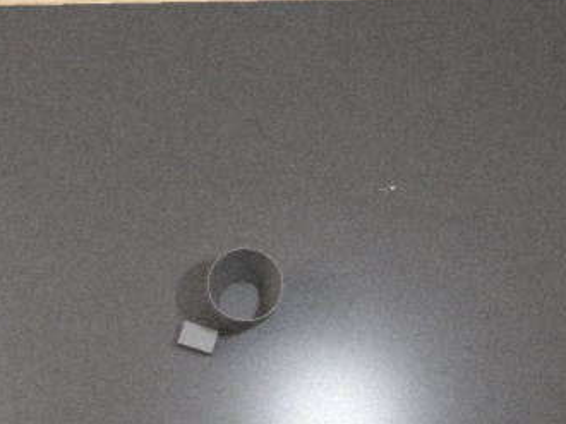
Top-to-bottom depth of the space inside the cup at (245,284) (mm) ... 83 mm
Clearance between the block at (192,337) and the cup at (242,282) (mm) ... 14 mm
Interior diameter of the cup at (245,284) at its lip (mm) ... 87 mm
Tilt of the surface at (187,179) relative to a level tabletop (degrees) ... 0°
